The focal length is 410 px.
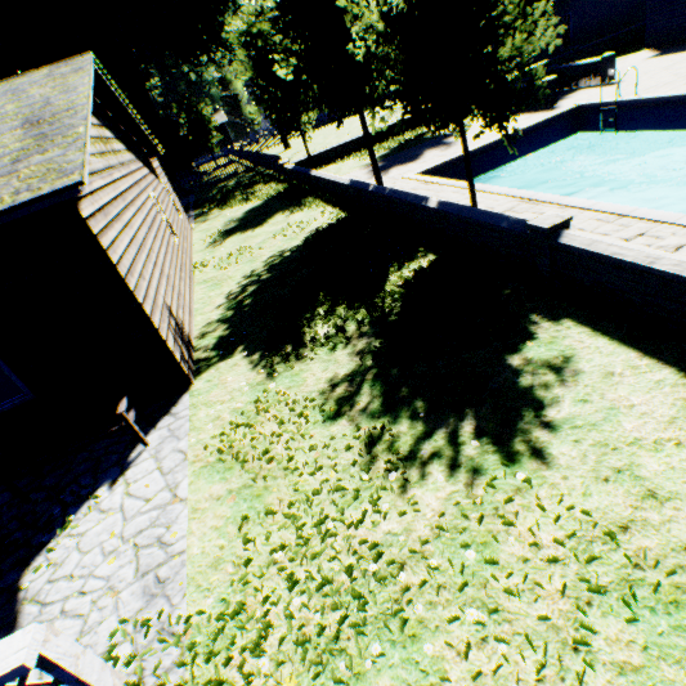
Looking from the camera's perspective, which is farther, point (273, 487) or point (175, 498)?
point (175, 498)

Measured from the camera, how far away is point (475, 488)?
3880mm

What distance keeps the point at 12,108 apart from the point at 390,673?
959cm

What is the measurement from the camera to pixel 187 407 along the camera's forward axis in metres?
6.75

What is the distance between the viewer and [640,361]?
445 centimetres

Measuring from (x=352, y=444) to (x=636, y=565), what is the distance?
110 inches

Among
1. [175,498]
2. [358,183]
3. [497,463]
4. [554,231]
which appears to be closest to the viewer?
[497,463]

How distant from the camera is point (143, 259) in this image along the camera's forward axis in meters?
7.85

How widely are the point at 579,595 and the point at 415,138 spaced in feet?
73.4

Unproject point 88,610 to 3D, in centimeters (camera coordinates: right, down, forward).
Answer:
(-252, 264, 422)

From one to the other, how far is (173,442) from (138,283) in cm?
265

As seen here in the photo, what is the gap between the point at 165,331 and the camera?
703 cm

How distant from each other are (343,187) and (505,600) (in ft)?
43.8

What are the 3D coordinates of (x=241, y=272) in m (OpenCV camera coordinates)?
(-2.90, -2.04, 11.81)

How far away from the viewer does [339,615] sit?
3.38m

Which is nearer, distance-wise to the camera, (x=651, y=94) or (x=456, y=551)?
(x=456, y=551)

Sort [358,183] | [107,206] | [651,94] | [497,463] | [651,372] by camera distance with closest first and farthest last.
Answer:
[497,463] < [651,372] < [107,206] < [358,183] < [651,94]

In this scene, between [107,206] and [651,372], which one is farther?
[107,206]

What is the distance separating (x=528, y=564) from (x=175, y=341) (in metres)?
6.30

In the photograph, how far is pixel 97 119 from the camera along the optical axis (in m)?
9.71

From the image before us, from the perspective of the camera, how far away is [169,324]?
7472 mm

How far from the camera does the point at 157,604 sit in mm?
4015

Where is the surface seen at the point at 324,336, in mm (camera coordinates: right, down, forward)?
(-305, -119, 7088)
